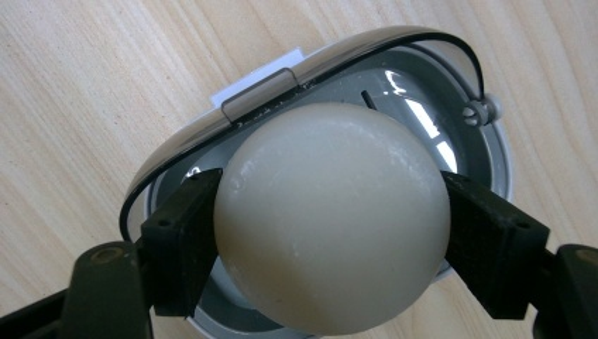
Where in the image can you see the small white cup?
Not found
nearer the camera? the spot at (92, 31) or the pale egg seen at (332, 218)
The pale egg seen at (332, 218)
